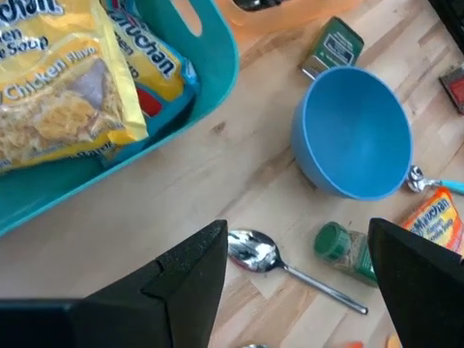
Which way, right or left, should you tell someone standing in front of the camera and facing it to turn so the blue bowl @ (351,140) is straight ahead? Left.
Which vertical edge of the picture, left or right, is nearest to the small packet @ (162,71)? Left.
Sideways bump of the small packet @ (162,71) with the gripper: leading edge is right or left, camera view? Left.
